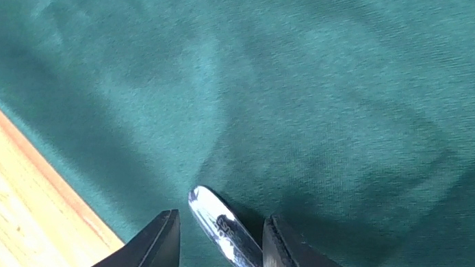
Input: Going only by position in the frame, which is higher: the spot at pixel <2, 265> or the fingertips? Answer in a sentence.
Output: In the frame, the fingertips appear higher than the spot at pixel <2, 265>.
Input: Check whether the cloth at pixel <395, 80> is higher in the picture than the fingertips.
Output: Yes.
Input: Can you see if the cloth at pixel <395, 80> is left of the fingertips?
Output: no
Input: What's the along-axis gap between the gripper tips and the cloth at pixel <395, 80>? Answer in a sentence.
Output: The remaining forward travel before the fingers are even with the cloth at pixel <395, 80> is 2.0 cm.
